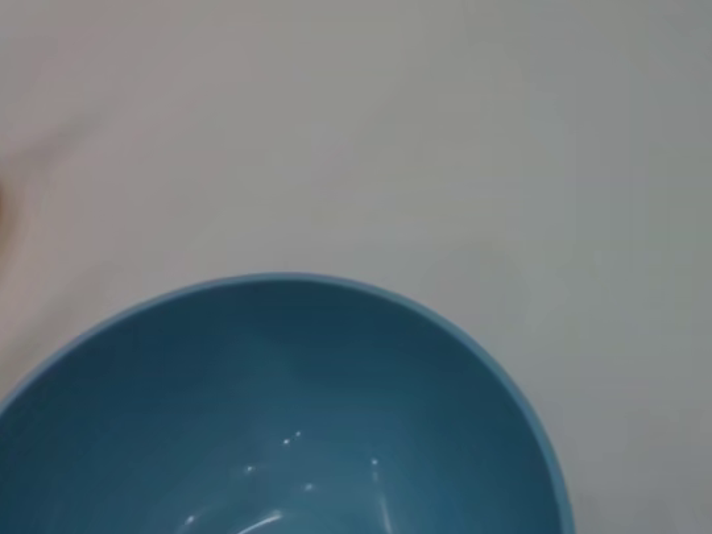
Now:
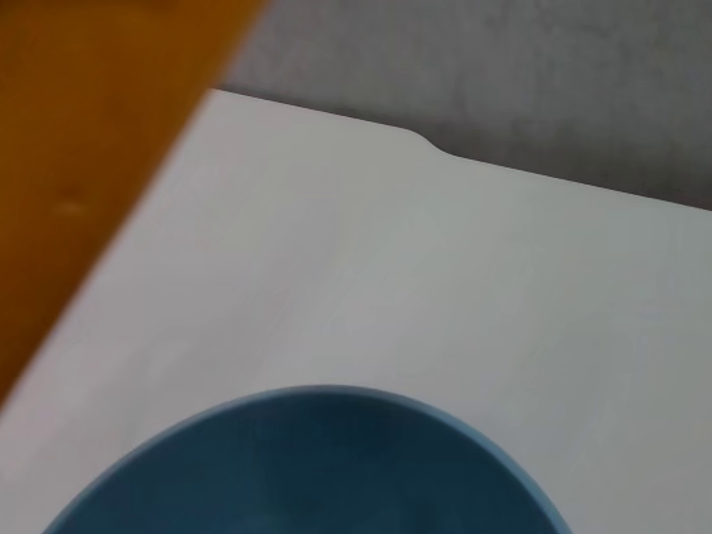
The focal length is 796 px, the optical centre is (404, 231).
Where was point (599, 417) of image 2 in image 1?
[568, 199]
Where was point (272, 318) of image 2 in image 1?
[219, 104]
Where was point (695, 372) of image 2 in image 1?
[674, 154]
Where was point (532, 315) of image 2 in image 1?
[502, 100]
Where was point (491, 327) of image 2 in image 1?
[458, 112]
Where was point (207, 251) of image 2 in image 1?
[147, 35]
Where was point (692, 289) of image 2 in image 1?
[678, 70]
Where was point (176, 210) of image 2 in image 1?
out of view
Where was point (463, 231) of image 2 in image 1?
[431, 13]
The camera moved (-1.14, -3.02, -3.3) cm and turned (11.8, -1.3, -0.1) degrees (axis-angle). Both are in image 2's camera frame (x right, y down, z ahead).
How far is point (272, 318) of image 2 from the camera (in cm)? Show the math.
In image 1: (219, 104)
Lens distortion: small
Without the rotation = (219, 104) rotated by (-11.8, 1.3, 0.1) degrees = (240, 269)
Disparity in y = 269 - 318 = -49 px
Pixels from centre = 269 - 231 = 38 px
Depth = (focal length * move down - pixels from centre * move ahead) / disparity = (796 * (-3.02) - 38 * (-3.3)) / (-49) = (-2403.92 - (-125.4)) / (-49) = -2278.52 / (-49) = 46.5 cm
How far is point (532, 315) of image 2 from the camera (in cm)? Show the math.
In image 1: (502, 100)
Lens distortion: small
Without the rotation = (502, 100) rotated by (-11.8, 1.3, 0.1) degrees = (519, 265)
Disparity in y = 265 - 315 = -50 px
Pixels from centre = 265 - 231 = 34 px
Depth = (focal length * move down - pixels from centre * move ahead) / disparity = (796 * (-3.02) - 34 * (-3.3)) / (-50) = (-2403.92 - (-112.2)) / (-50) = -2291.72 / (-50) = 45.8 cm
